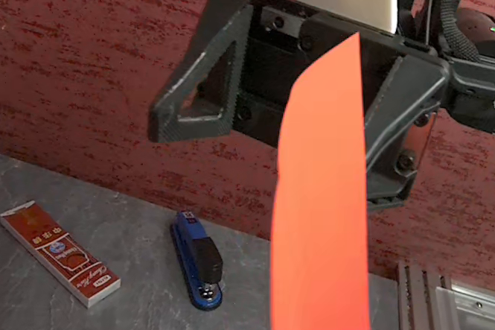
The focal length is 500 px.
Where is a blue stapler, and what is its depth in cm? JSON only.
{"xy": [201, 261], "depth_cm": 65.5}
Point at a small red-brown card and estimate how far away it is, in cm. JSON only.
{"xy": [82, 273], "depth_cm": 64.3}
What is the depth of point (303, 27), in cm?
24.1
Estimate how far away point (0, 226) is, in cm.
68.9
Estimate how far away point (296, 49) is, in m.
0.25
